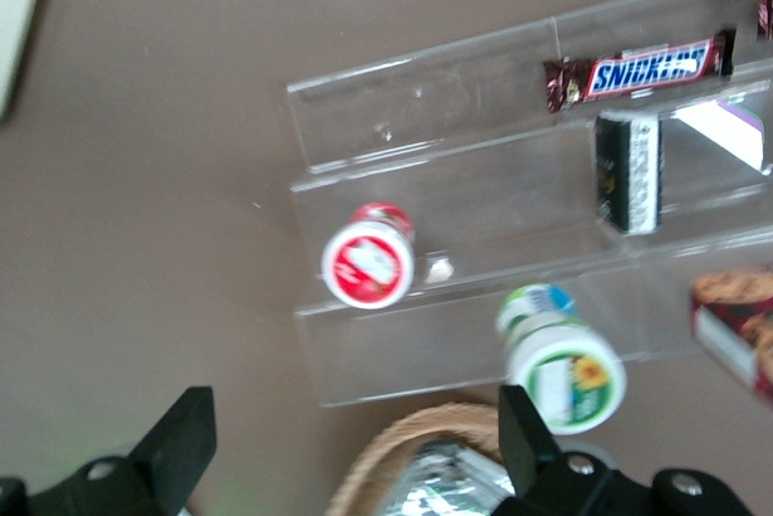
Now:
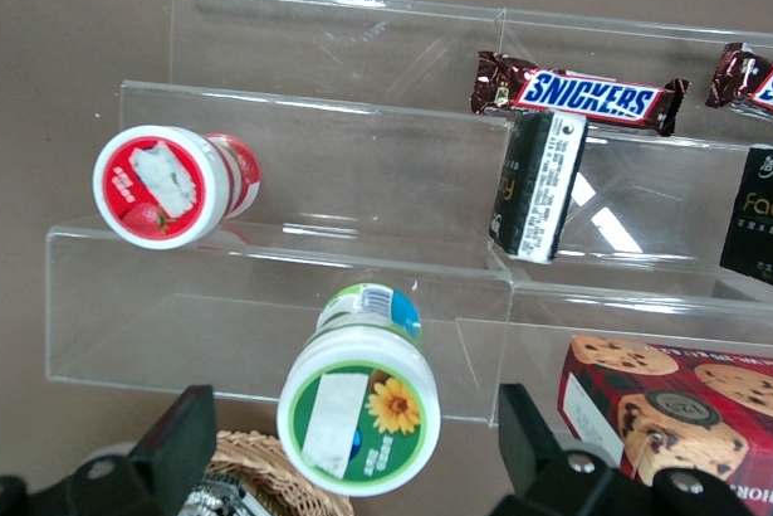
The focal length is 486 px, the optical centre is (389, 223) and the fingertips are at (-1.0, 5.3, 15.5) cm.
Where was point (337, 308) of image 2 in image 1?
[514, 312]
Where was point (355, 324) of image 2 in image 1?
[541, 327]
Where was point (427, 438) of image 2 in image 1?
[616, 386]
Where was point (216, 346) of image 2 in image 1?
[431, 357]
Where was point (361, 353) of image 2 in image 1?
[557, 348]
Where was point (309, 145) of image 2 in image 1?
[440, 189]
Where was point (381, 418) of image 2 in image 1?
[582, 382]
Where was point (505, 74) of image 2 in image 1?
[570, 75]
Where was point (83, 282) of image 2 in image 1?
[330, 340]
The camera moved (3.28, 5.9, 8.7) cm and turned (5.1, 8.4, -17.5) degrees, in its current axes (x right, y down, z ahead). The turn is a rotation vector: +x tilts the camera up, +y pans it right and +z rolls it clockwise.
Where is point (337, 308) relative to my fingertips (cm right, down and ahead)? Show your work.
Match in image 1: (514, 312)
Lens distortion: small
With the camera's turn undone = (514, 312) rotated by (-5.1, -8.4, 17.5) degrees = (405, 378)
Parallax in y = 378 - 308 = 70 px
Pixels from centre = 378 - 223 = 155 px
Depth = (focal length * move down - pixels from centre * move ahead) / parallax = (486 * 5.9 - 155 * 8.7) / 70 = (2867.4 - 1348.5) / 70 = 1518.9 / 70 = 21.7 cm
Right of the camera = (x - centre x) * depth / focal length = (337 - 389) * 21.7 / 486 = -2.3 cm
Down from the camera = (y - centre y) * depth / focal length = (308 - 223) * 21.7 / 486 = 3.8 cm
Offset = (right, down, depth) - fingertips = (-2.3, 3.8, 21.7) - (-1.0, 5.3, 15.5) = (-1.3, -1.5, 6.2) cm
Between the fingers? no
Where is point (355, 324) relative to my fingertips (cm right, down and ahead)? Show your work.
Match in image 1: (541, 327)
Lens distortion: small
With the camera's turn undone = (541, 327) rotated by (-5.1, -8.4, 17.5) degrees = (425, 399)
Parallax in y = 399 - 324 = 75 px
Pixels from centre = 399 - 223 = 176 px
Depth = (focal length * move down - pixels from centre * move ahead) / parallax = (486 * 5.9 - 176 * 8.7) / 75 = (2867.4 - 1531.2) / 75 = 1336.2 / 75 = 17.8 cm
Right of the camera = (x - centre x) * depth / focal length = (355 - 389) * 17.8 / 486 = -1.2 cm
Down from the camera = (y - centre y) * depth / focal length = (324 - 223) * 17.8 / 486 = 3.7 cm
Offset = (right, down, depth) - fingertips = (-1.2, 3.7, 17.8) - (-1.0, 5.3, 15.5) = (-0.2, -1.6, 2.3) cm
Between the fingers? no
